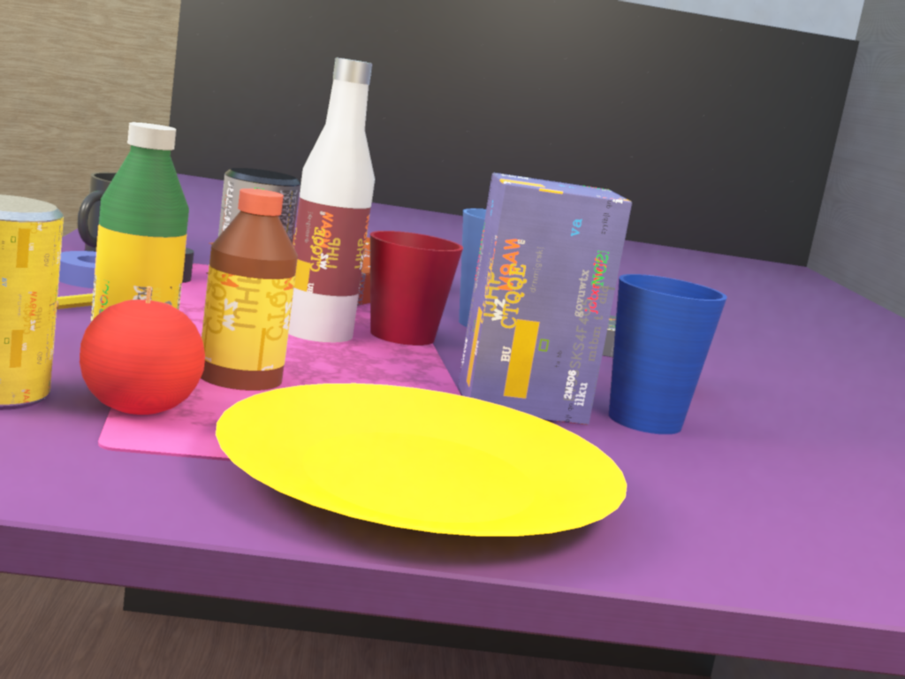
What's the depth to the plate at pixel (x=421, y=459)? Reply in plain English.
The estimated depth of the plate at pixel (x=421, y=459) from the camera is 707mm.
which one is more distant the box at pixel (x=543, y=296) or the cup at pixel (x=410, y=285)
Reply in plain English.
As for the box at pixel (x=543, y=296) and the cup at pixel (x=410, y=285), the farther away is the cup.
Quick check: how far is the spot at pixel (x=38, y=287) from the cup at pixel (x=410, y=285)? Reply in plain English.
A string stretched from the spot at pixel (x=38, y=287) to the cup at pixel (x=410, y=285) would measure 358mm.
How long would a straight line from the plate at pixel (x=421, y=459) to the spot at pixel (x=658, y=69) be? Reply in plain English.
The direct distance between the plate at pixel (x=421, y=459) and the spot at pixel (x=658, y=69) works out to 1290mm.
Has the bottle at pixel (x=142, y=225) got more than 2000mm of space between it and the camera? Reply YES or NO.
NO.
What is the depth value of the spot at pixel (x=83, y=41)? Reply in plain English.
The scene depth at the spot at pixel (x=83, y=41) is 4242mm.
